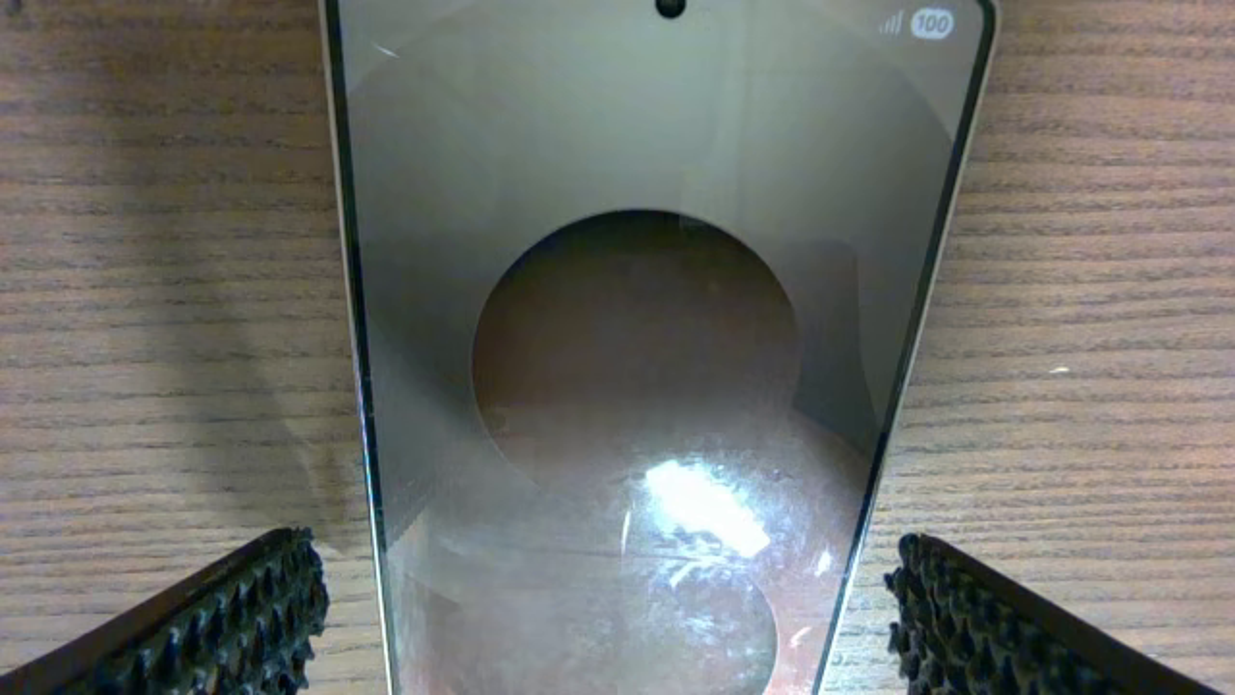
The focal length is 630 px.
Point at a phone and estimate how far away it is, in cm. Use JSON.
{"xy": [649, 174], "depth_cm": 8.5}
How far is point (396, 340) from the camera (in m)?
0.091
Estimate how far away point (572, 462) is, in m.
0.101
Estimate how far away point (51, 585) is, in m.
0.103
